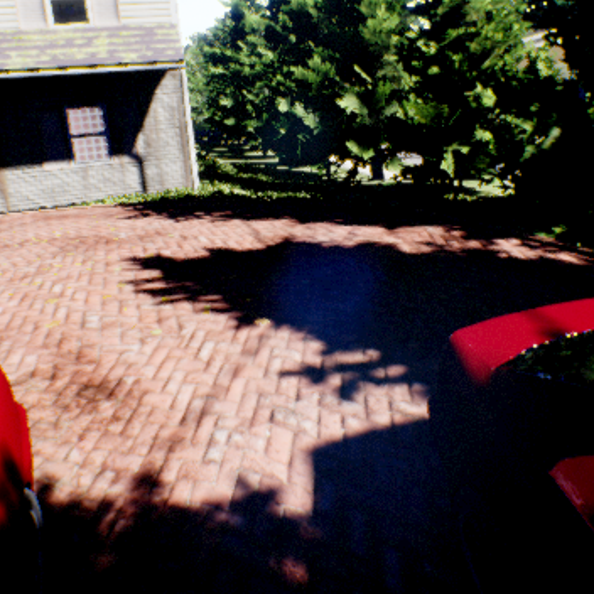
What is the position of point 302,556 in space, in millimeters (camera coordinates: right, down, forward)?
(37, 1438, 3377)

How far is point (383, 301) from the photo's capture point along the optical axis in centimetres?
608

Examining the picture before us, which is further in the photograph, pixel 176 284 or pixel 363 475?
pixel 176 284

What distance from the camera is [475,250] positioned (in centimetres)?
748

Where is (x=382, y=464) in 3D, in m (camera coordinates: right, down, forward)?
(0.59, 1.12, 3.95)

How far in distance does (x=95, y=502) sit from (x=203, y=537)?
76cm

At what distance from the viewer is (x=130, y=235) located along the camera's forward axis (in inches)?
371

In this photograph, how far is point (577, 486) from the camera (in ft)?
7.45

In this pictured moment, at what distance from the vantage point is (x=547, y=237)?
25.6 feet

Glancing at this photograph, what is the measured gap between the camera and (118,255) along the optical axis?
27.1ft

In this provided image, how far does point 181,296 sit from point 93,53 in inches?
359

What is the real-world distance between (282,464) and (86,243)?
649cm

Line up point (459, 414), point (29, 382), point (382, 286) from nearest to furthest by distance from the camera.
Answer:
point (459, 414), point (29, 382), point (382, 286)

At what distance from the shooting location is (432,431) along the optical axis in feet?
11.4

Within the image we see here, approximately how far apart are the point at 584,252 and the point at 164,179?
11.0 metres

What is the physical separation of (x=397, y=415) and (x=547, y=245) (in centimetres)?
448

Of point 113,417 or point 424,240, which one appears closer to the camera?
point 113,417

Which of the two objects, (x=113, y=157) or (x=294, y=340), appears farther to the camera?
(x=113, y=157)

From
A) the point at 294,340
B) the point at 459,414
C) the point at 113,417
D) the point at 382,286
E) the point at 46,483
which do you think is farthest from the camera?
the point at 382,286

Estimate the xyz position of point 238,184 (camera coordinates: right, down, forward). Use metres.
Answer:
(-1.68, -3.28, 15.28)

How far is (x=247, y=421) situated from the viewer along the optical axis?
173 inches

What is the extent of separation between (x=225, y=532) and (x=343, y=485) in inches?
31.7

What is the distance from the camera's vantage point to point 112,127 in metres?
13.9
